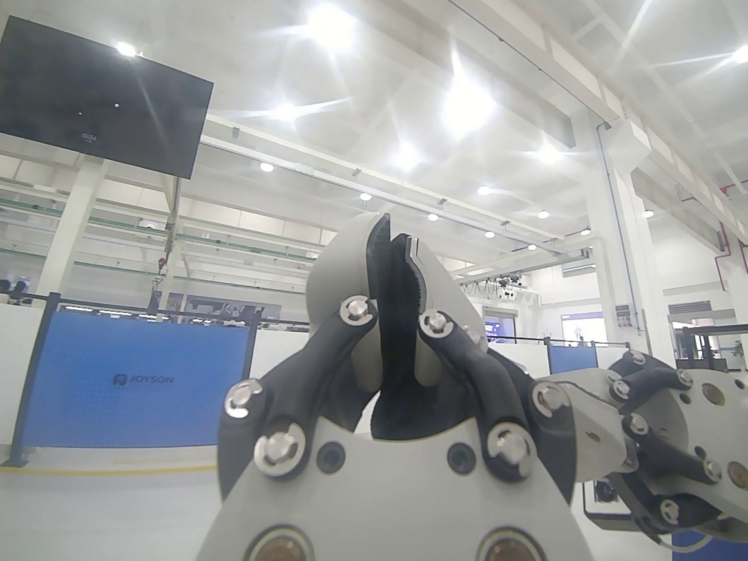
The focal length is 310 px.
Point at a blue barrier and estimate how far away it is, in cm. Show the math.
Position in the image: (115, 382)
Edge pixels: (130, 447), (141, 321)
Apparent size = √((141 - 130)² + (447 - 321)²) = 126 px
Actual size ≈ 94.1 cm
Distance from the camera = focal length · actual size / apparent size = 310 · 94.1 / 126 = 231.5 cm
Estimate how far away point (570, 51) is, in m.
4.68
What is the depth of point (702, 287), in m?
8.10
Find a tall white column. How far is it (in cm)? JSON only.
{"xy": [92, 172], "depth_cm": 223.4}
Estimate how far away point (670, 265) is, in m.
8.36
